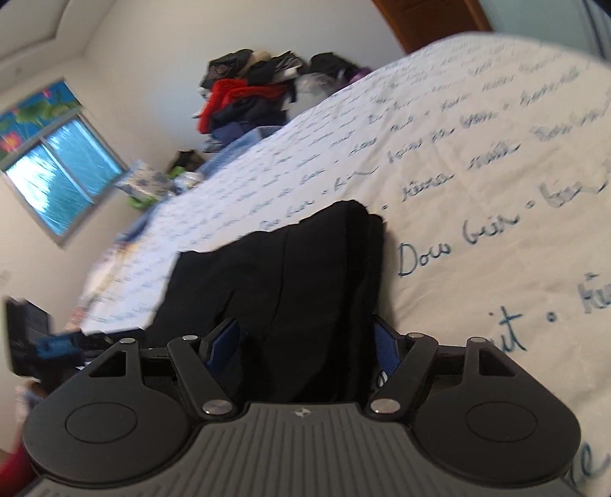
Of the point at (x=366, y=469) and the point at (x=120, y=204), the one farther from the camera is the point at (x=120, y=204).
Of the point at (x=442, y=176) and the point at (x=115, y=368), the one farther from the camera is the point at (x=442, y=176).
Of the point at (x=485, y=169) and the point at (x=60, y=264), the one farther from the camera is the point at (x=60, y=264).
The picture puts the point at (x=188, y=136) at a depth of 269 centimeters.
As the crow flies, the point at (x=115, y=368) to the point at (x=120, y=204) is 291 centimeters.
Measured point to point, the point at (x=442, y=176) and the point at (x=366, y=469) are 20 centimeters apart.
